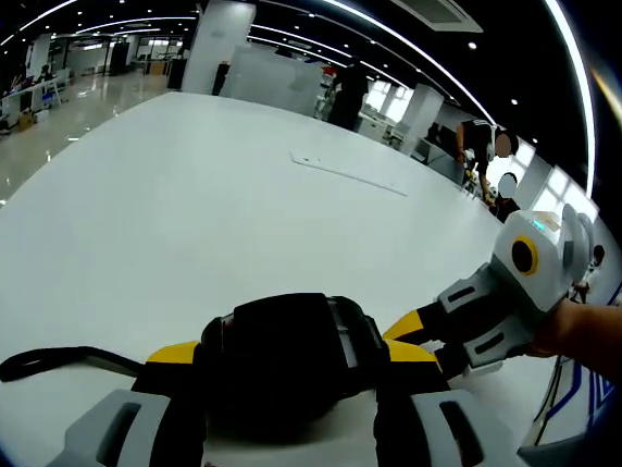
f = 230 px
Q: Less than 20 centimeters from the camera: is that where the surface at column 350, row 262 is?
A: no
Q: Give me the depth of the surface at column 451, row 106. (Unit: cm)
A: 493.1 centimeters
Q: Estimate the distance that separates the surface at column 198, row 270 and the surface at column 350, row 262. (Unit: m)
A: 0.163 meters
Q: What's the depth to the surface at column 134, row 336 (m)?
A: 0.108 meters
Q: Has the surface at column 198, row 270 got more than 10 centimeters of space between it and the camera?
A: yes
